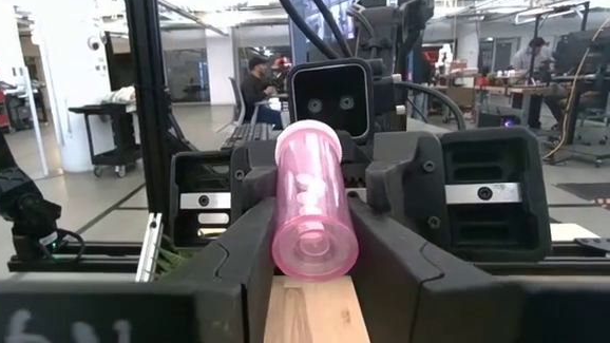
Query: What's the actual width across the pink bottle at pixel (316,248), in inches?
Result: 0.8 in, roughly.
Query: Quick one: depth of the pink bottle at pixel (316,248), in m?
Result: Approximately 0.089 m.
